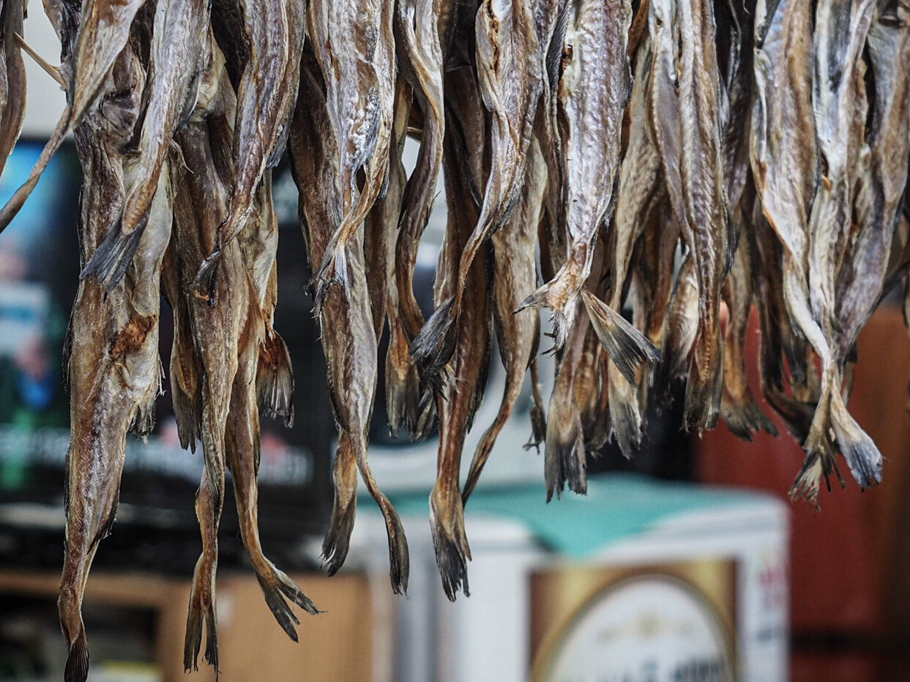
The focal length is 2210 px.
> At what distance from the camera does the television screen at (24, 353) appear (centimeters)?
299.0 cm
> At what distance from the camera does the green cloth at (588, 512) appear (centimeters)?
280.9 cm
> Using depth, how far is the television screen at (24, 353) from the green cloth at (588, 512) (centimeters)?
79.9 cm
